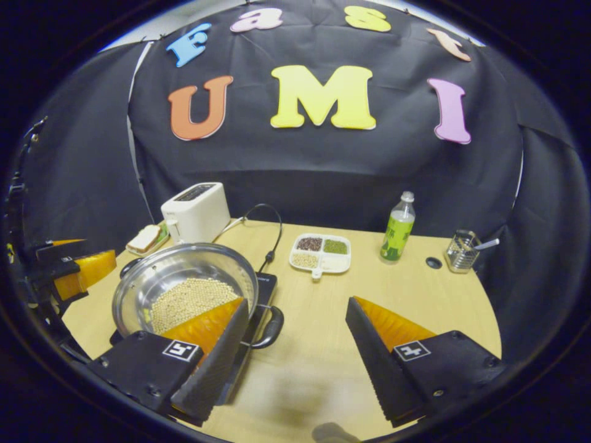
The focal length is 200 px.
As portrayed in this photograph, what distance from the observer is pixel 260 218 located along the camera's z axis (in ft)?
2.521

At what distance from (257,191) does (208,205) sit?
0.765 ft

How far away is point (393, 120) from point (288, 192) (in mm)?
486

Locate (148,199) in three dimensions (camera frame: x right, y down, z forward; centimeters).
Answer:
(-78.0, -13.7, 82.8)

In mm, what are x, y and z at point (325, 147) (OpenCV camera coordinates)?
(102, -288, 627)

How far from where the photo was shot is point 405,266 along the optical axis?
47.1 cm

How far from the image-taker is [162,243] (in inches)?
20.80

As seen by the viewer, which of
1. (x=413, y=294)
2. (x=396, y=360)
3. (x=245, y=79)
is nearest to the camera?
(x=396, y=360)

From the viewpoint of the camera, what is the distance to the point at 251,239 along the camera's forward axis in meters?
0.612

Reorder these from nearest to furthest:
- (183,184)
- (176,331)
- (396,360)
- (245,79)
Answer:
1. (396,360)
2. (176,331)
3. (245,79)
4. (183,184)

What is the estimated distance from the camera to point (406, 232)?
42.5 centimetres

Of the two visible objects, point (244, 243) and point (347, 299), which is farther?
point (244, 243)

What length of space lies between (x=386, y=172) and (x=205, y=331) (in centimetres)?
70.8

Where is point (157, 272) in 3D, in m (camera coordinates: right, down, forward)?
(-0.268, 0.110, 0.303)

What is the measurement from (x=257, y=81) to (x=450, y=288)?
947 mm

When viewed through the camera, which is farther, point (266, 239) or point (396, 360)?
point (266, 239)

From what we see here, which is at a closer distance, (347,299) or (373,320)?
(373,320)

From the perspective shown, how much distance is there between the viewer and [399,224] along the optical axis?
42.4 centimetres

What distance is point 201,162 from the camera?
2.319ft

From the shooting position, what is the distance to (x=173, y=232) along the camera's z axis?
0.479m

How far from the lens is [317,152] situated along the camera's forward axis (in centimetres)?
63.9

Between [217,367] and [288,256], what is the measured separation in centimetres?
47.6

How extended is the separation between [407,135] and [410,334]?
70.2 cm
